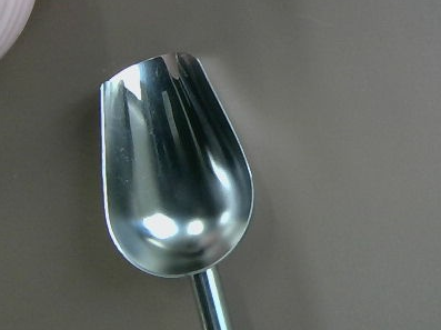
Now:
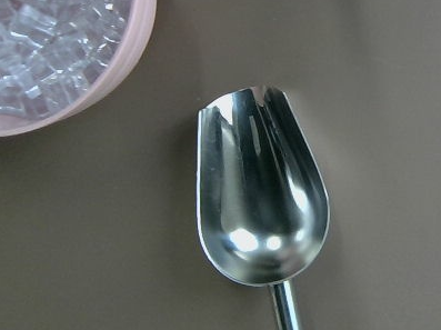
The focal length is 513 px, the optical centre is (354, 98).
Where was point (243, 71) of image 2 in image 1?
[154, 38]
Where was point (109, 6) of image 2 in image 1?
out of view
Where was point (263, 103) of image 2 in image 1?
[177, 73]
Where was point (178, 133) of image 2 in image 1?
[82, 111]
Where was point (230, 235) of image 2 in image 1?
[144, 221]
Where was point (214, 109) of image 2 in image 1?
[120, 82]
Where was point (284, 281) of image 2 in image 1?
[207, 269]
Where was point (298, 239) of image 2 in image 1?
[222, 222]
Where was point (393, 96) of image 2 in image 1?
[324, 58]
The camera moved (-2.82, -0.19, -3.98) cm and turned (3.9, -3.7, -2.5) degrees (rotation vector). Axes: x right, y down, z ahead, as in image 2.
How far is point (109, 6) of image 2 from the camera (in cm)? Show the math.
Match in image 1: out of view, so can't triangulate
Depth by eye ~ 36.9 cm
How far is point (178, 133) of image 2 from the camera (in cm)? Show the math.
Match in image 1: (82, 111)
Lens distortion: small
With the camera's turn undone = (82, 111) rotated by (-3.9, 3.7, 2.5) degrees = (121, 134)
Shift in x = 121 - 178 = -57 px
Pixels from centre = 121 - 354 = -233 px
Depth = (focal length * move right - pixels from centre * move ahead) / shift = (513 * (-2.82) - (-233) * (-3.98)) / (-57) = (-1446.66 - 927.34) / (-57) = -2374 / (-57) = 41.6 cm
